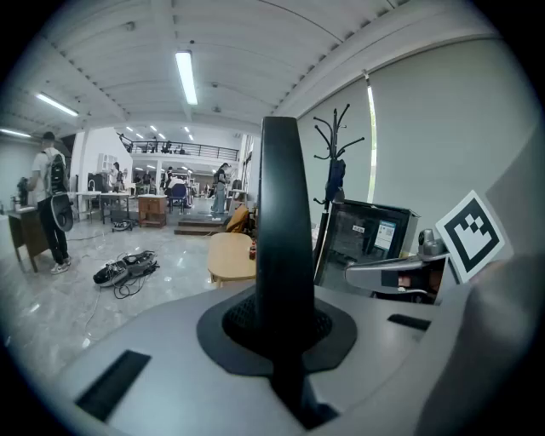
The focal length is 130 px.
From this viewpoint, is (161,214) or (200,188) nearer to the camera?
(161,214)

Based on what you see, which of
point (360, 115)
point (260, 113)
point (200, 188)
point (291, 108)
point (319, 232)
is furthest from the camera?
point (200, 188)

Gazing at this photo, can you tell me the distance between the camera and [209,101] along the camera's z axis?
205.6 cm

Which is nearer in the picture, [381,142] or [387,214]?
[387,214]

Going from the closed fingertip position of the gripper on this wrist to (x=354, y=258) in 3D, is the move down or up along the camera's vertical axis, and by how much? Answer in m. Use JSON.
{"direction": "down", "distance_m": 0.158}

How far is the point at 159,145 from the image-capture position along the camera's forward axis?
3.73 metres

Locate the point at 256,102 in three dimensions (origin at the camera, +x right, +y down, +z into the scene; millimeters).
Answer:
(-319, -2354, 2170)

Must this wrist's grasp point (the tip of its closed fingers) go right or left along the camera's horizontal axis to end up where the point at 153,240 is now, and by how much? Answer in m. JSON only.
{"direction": "left", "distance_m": 2.307}

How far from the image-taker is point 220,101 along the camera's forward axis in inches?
82.35

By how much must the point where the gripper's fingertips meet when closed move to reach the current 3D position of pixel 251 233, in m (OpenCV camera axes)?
(-0.456, 0.340, 2.674)

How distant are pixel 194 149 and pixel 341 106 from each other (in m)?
5.08

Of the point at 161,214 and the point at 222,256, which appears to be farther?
the point at 161,214

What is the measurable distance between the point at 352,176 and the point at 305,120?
5.088 feet

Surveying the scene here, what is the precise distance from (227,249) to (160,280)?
958 millimetres

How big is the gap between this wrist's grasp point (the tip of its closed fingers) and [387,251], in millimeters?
608

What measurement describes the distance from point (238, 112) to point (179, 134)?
10.107ft

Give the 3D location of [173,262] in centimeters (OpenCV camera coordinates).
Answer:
(-141.5, 67.4, 153.0)

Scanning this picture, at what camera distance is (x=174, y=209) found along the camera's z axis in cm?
343.0

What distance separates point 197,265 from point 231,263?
3.179 feet

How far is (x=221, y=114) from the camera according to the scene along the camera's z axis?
262.2 cm

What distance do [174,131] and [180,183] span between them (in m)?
2.57

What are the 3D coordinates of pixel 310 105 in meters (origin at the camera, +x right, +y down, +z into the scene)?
(0.645, -1.870, 1.742)

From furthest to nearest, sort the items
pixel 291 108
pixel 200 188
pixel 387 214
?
pixel 200 188 → pixel 291 108 → pixel 387 214

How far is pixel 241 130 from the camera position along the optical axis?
303.6cm

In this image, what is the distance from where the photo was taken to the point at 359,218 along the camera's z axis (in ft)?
1.81

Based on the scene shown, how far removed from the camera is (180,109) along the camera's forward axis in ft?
7.16

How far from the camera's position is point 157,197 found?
7.846 ft
